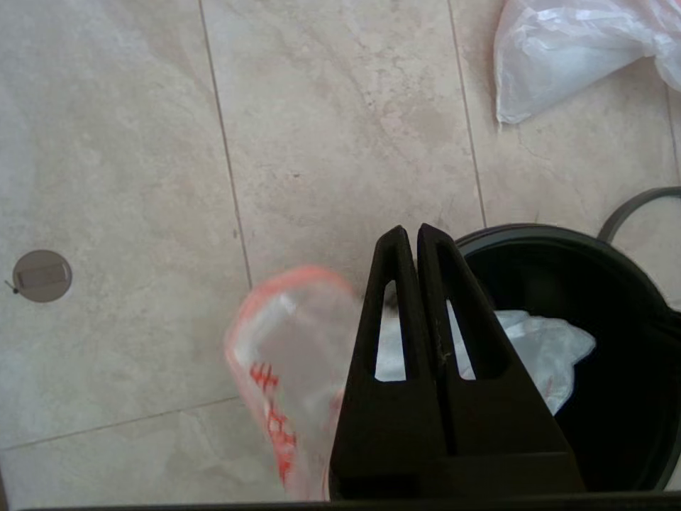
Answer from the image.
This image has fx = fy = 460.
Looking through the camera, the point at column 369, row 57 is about 571 mm away.
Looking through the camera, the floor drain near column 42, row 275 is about 557 mm away.
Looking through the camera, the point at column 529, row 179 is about 617 mm away.
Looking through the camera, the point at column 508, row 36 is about 517 mm away.
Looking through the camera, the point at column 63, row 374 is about 557 mm away.
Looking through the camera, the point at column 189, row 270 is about 569 mm away.
